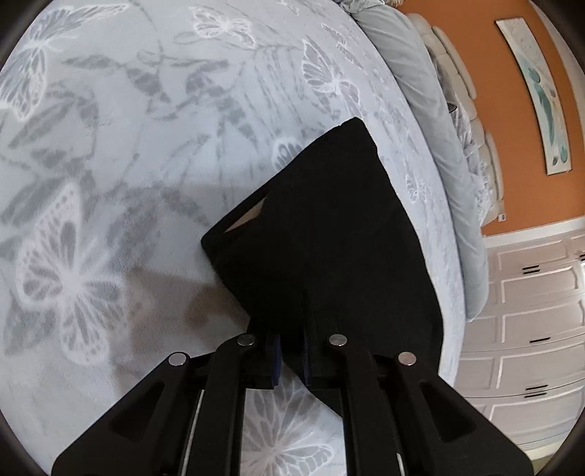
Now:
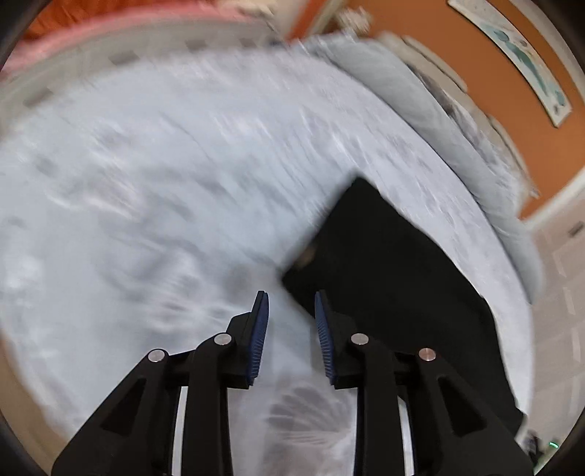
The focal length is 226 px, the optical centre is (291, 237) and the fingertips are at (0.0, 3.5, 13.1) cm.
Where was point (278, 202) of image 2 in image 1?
[239, 128]
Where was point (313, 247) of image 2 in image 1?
[263, 198]
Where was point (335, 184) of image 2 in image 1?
[321, 130]
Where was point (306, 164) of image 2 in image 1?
[292, 95]
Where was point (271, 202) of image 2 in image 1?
[228, 126]
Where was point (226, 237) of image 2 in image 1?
[144, 166]
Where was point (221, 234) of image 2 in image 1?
[138, 160]
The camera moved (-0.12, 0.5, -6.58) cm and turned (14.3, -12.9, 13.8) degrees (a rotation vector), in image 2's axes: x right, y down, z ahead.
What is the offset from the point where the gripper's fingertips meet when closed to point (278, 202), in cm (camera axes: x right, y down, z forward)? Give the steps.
In image 1: (239, 128)
Lens distortion: too large to triangulate
Estimated depth ≈ 21.4 cm
Right of the camera = (x - centre x) × depth / focal length = (278 - 291) × 21.4 / 226 = -1.2 cm
Down from the camera = (y - centre y) × depth / focal length = (202 - 237) × 21.4 / 226 = -3.3 cm
Offset = (right, down, depth) - fingertips = (-1.2, -3.3, 21.4) - (0.0, 3.5, 13.1) = (-1.2, -6.8, 8.3) cm
Between the fingers? no
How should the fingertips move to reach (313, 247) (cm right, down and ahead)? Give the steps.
In image 1: (263, 198)
Lens distortion: small
Without the rotation = (263, 198) rotated by (-14.3, 12.9, -13.8) degrees = (312, 256)
Shift in y = 256 - 247 = 9 px, too small to triangulate
Estimated depth ≈ 20.6 cm
Right of the camera = (x - centre x) × depth / focal length = (313 - 291) × 20.6 / 226 = 2.0 cm
Down from the camera = (y - centre y) × depth / focal length = (247 - 237) × 20.6 / 226 = 0.9 cm
Offset = (right, down, depth) - fingertips = (2.0, 0.9, 20.6) - (0.0, 3.5, 13.1) = (2.0, -2.6, 7.5) cm
Between the fingers? no
